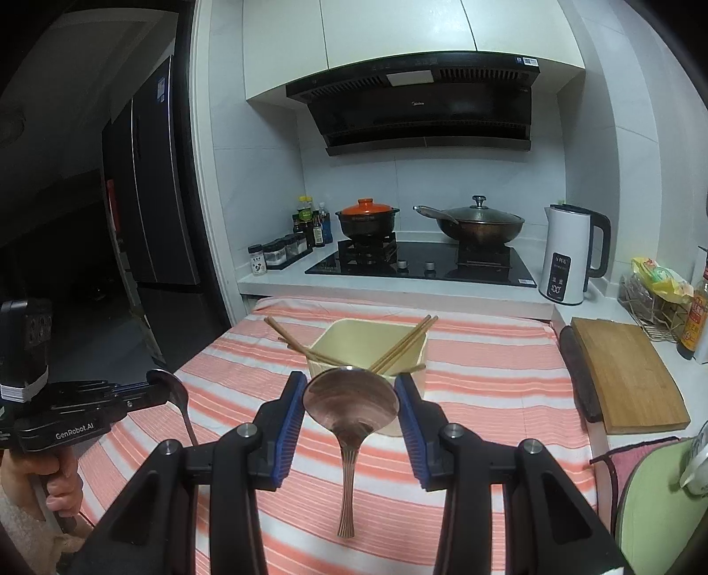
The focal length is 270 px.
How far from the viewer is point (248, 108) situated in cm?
83.6

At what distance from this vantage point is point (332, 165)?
1.202 m

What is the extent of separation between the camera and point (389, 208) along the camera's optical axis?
0.945 meters

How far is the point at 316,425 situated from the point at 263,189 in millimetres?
963

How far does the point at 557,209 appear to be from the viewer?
48.1 centimetres

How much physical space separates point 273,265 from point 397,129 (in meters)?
0.750

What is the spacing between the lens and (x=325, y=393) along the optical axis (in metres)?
0.103

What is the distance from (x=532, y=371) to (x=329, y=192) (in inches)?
46.57

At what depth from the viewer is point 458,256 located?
0.890 meters

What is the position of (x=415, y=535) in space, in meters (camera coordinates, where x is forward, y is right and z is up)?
(0.227, 0.077, -0.269)

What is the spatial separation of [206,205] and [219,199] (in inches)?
2.29

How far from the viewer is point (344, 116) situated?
2.987ft

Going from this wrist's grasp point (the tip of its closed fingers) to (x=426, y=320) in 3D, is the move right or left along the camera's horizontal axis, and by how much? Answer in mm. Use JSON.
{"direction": "right", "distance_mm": 118}

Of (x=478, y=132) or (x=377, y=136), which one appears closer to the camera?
(x=478, y=132)

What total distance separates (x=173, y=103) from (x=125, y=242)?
99.9 centimetres

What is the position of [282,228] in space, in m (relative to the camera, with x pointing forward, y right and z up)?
(1.164, -0.304, 0.351)

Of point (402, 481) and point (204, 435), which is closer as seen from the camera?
point (402, 481)

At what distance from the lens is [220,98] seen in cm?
69.7

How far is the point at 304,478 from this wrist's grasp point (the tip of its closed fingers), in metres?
0.286

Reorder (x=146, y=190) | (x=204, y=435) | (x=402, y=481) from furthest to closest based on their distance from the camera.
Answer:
1. (x=146, y=190)
2. (x=204, y=435)
3. (x=402, y=481)

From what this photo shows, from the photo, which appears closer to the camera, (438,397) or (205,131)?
(438,397)

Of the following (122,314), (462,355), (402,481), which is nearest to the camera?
(402,481)

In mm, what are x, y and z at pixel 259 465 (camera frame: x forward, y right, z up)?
(66, -26, -46)

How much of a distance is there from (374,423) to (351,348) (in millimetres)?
380

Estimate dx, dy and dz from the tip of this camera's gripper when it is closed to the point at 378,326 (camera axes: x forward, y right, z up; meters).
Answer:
(0.319, 0.047, 0.002)

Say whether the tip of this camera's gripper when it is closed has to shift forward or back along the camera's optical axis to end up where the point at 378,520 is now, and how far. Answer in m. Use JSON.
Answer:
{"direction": "forward", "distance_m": 0.124}

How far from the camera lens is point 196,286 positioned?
1008 millimetres
